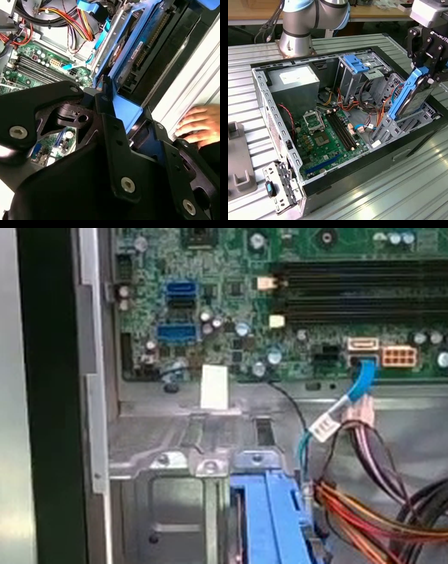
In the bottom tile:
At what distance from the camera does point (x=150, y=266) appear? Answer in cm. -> 39.0 centimetres
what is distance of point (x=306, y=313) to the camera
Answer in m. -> 0.385 metres
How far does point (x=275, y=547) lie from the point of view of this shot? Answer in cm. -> 16.6 centimetres
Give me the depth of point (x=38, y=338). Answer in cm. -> 23.9 centimetres
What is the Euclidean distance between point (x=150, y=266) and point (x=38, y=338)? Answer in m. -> 0.162 metres
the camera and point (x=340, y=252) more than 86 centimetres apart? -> No
